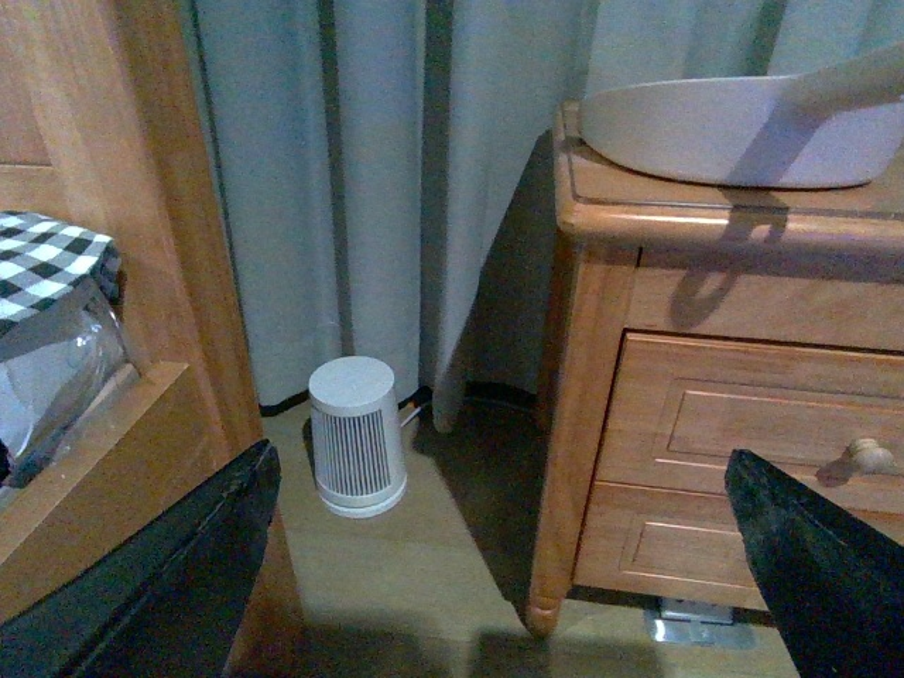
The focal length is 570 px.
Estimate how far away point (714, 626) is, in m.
0.631
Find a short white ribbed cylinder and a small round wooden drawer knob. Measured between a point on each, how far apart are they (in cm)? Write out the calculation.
Short white ribbed cylinder: at (358, 430), depth ≈ 72.5 cm
Small round wooden drawer knob: at (870, 456), depth ≈ 40.4 cm
Offset in the image plane ≈ 42.3 cm
Depth offset = 72.5 − 40.4 = 32.1 cm
Distance = √(offset in the image plane² + depth offset²) = √(42.3² + 32.1²) = 53.1 cm
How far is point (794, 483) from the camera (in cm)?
8.5
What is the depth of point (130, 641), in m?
0.064
